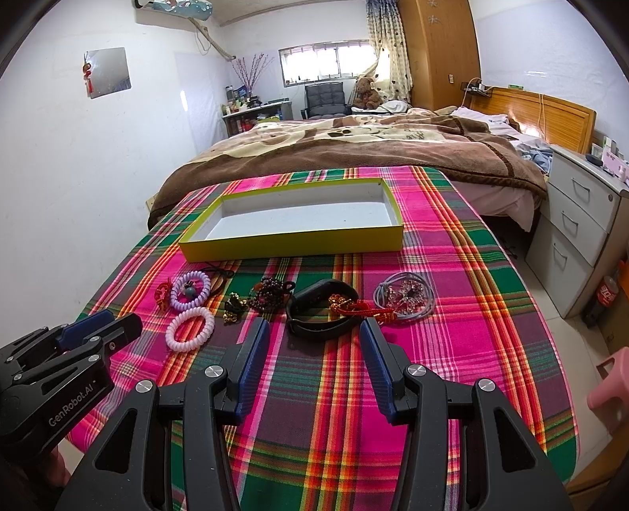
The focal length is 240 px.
the surface at (420, 125) depth estimate: 1098 mm.
measured depth of the surface at (302, 63): 2343 mm.
the bed @ (354, 152) vs the surface at (505, 376) farther: The bed @ (354, 152).
range to the box @ (291, 239): 264 mm.
cloth (x, y): (454, 334)
